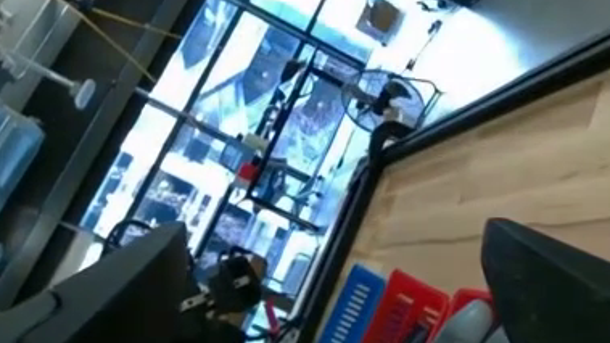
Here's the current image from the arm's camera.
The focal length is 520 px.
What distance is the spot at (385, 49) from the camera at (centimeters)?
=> I'd estimate 412.1 cm.
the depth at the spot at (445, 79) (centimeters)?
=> Around 331.4 cm.
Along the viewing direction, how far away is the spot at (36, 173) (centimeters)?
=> The depth is 362.9 cm.
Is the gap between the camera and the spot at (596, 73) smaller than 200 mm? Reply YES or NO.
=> NO.
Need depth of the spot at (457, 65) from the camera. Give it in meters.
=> 3.206 m.
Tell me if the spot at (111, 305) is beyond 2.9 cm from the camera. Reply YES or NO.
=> YES.
